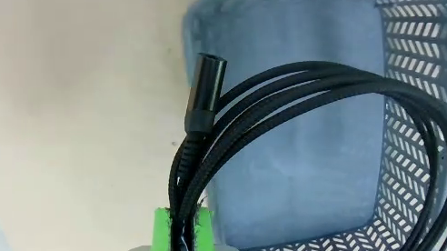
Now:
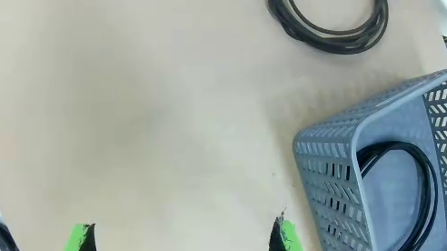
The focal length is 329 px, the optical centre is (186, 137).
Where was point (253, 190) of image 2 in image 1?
[145, 62]
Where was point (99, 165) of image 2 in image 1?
[13, 13]
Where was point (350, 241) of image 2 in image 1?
hidden
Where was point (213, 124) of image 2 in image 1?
out of view
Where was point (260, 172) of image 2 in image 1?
[155, 45]
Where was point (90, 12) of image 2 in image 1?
out of view
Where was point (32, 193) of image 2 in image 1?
out of view
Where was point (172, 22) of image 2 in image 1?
out of view
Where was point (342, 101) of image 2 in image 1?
out of view
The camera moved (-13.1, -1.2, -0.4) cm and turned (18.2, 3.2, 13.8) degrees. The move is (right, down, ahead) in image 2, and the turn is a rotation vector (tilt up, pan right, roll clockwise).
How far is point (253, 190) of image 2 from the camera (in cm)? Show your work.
Same point in image 1: (145, 62)
Lens distortion: small
Corrected for the turn = (145, 62) rotated by (-18.2, -3.2, -13.8) degrees = (123, 181)
Parallax in x = 123 - 253 = -130 px
Pixels from centre = 123 - 186 = -63 px
Depth = (focal length * move right - pixels from centre * move ahead) / parallax = (329 * (-13.1) - (-63) * (-0.4)) / (-130) = (-4309.9 - 25.2) / (-130) = -4335.1 / (-130) = 33.3 cm
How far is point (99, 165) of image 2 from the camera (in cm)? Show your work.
Same point in image 1: (13, 13)
Lens distortion: too large to triangulate
Depth: about 31.0 cm
